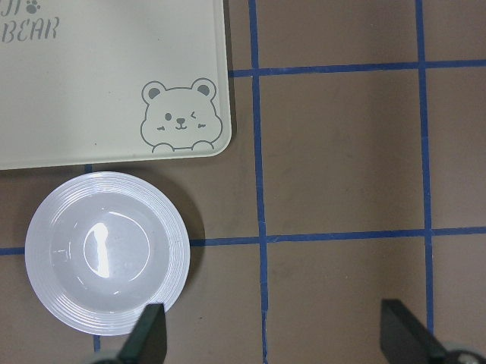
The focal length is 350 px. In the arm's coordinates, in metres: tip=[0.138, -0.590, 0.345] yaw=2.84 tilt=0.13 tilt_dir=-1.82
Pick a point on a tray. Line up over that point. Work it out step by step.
Tray: at (108, 80)
Going straight down, the gripper lands at: (256, 231)
Error right in the image ~ -0.204 m
Error up in the image ~ 0.218 m
Image right, in the arm's axes = (cos(yaw), sin(yaw)) = (cos(2.84), sin(2.84)) = (-0.955, 0.297)
Image up, in the arm's axes = (-sin(yaw), cos(yaw)) = (-0.297, -0.955)
Move = error right * image right + error up * image up = -0.204 * (-0.955, 0.297) + 0.218 * (-0.297, -0.955) = (0.130, -0.269) m
Target = tip + move = (0.138, -0.590) + (0.130, -0.269) = (0.268, -0.859) m
Distance to move = sqrt(0.130**2 + (-0.269)**2) = 0.299 m
Lined up before the move (within 0.02 m)? 0.299 >= 0.02, so no
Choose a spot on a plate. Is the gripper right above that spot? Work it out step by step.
Plate: at (107, 243)
Going straight down, the gripper lands at: (256, 231)
Error right in the image ~ -0.212 m
Error up in the image ~ -0.012 m
Image right, in the arm's axes = (cos(yaw), sin(yaw)) = (cos(2.84), sin(2.84)) = (-0.955, 0.297)
Image up, in the arm's axes = (-sin(yaw), cos(yaw)) = (-0.297, -0.955)
Move = error right * image right + error up * image up = -0.212 * (-0.955, 0.297) + (-0.012) * (-0.297, -0.955) = (0.206, -0.052) m
Target = tip + move = (0.138, -0.590) + (0.206, -0.052) = (0.344, -0.642) m
Distance to move = sqrt(0.206**2 + (-0.052)**2) = 0.212 m
Lined up (within 0.02 m)? 0.212 >= 0.02, so no
